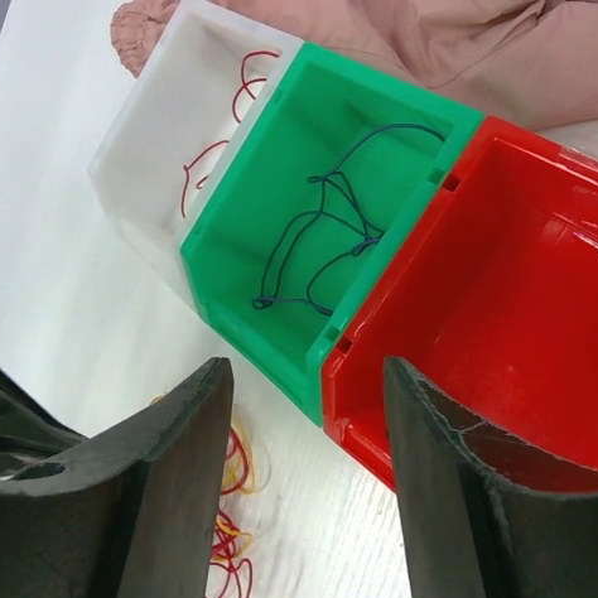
lateral correction for the white bin at pixel (177, 116) (centimeters; count left as positive): 9.8
lateral correction for the red bin at pixel (563, 280) (centimeters; use signs: + is left): -13.6
jaw tips to the white bin at pixel (177, 116) forward along the approach axis (centimeters): 28.3
axial distance tip to the red bin at pixel (563, 280) (centimeters): 11.1
